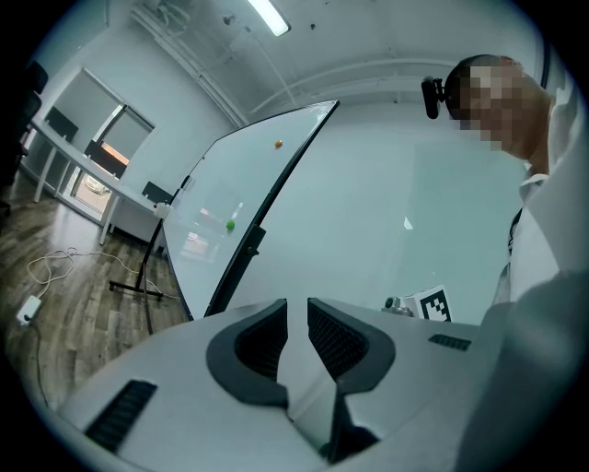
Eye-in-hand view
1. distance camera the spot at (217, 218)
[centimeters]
40.7 centimeters.
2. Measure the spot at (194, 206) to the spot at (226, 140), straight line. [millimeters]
551 millimeters.
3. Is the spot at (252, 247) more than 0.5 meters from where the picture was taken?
No.
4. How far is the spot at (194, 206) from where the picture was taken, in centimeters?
55.7 centimeters.
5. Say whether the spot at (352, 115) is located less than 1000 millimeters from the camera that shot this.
No.
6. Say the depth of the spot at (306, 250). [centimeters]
97.2 centimeters.
